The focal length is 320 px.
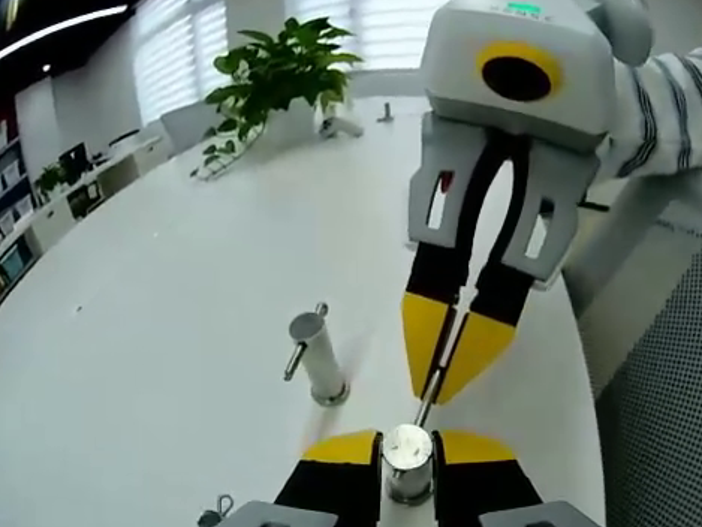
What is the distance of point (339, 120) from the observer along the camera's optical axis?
800mm

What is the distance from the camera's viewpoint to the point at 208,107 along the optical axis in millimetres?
1237

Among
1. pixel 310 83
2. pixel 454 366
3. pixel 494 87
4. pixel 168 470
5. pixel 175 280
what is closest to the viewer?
pixel 494 87

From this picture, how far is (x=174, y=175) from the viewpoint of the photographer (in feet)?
2.653

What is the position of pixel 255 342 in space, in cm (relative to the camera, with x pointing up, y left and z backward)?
(-6.2, 7.9, -24.5)

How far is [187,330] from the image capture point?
26.8 cm

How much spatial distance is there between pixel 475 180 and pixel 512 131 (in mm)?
28

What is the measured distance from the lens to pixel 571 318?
218 millimetres

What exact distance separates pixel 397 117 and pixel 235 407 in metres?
1.054

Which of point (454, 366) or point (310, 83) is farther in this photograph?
point (310, 83)

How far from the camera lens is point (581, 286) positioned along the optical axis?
0.258 metres

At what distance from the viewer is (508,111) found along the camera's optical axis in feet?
0.313

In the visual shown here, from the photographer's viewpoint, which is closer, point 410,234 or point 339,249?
point 410,234

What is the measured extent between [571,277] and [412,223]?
0.240 metres

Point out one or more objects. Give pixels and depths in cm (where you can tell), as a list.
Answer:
- leafy plant [277, 69]: 63.6 cm
- upright metal pin [409, 463]: 9.9 cm
- thin cotter pin [425, 403]

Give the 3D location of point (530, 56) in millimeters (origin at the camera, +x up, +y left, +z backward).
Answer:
(61, -47, -65)

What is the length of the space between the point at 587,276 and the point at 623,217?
0.072 meters

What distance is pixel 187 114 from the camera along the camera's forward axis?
1149mm
